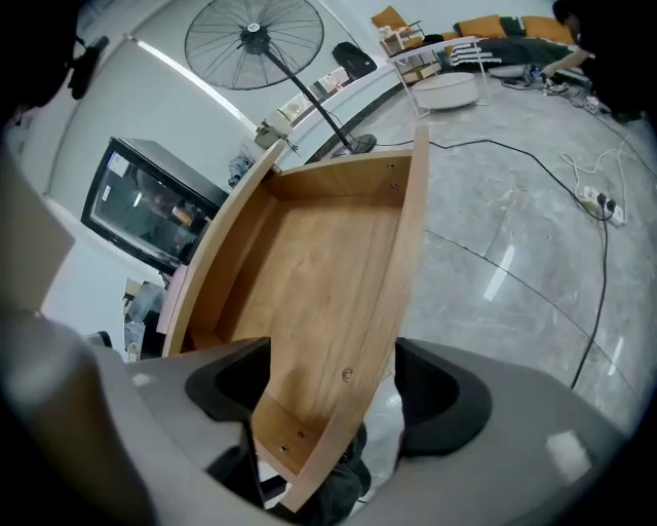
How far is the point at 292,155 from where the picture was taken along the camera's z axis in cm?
119.1

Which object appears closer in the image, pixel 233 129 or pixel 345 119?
pixel 233 129

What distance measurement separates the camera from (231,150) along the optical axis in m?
1.093

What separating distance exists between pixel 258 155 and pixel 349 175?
1.298 meters

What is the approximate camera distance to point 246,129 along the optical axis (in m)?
1.064

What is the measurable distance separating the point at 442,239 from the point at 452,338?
283mm

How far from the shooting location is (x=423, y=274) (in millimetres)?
408

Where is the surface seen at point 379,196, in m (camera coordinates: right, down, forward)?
(0.069, -0.090, 0.197)

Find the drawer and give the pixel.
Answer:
(308,267)

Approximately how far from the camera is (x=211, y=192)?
0.625 metres

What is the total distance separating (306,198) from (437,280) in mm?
396

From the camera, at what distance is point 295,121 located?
1.237 metres

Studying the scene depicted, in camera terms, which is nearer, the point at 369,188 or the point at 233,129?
the point at 369,188

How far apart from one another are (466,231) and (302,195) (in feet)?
1.550

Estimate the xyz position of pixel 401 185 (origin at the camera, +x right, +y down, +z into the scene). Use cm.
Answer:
(8.9, -9.3, 16.6)

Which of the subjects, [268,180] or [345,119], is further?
[345,119]

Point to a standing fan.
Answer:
(252, 42)

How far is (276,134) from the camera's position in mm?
1026

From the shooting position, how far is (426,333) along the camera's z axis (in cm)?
33.7
